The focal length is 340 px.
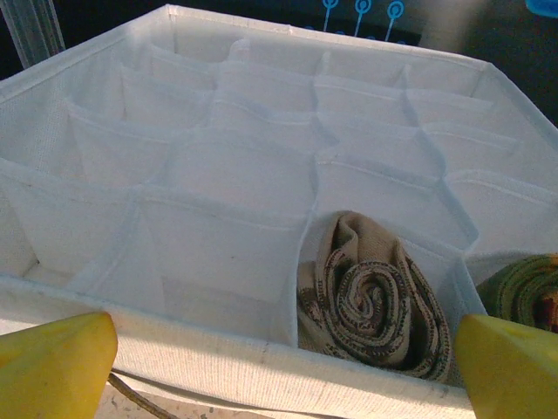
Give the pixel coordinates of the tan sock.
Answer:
(375, 301)

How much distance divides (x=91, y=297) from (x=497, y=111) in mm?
293

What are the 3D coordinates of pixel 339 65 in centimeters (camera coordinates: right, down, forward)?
(5.7, -13.5, 31.7)

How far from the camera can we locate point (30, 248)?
0.654ft

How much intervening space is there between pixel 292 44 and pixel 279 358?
0.30m

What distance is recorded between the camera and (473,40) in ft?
1.29

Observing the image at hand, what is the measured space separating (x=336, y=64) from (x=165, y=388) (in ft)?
0.97

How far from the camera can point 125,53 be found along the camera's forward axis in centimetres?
26.5

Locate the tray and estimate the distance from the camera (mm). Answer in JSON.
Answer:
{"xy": [218, 371], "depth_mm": 100}

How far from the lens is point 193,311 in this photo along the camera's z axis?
19.6 cm

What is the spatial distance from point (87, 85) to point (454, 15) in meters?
0.39

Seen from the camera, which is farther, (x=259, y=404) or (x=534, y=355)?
(x=259, y=404)

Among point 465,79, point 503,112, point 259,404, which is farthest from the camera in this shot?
point 465,79

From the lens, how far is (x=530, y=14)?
14.78 inches

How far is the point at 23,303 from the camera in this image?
0.308 ft

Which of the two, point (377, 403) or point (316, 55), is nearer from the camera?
point (377, 403)

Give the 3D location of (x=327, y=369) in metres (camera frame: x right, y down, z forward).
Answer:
(0.013, 0.042, 0.089)

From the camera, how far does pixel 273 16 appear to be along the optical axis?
1.293ft

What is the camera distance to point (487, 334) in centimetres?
7.9
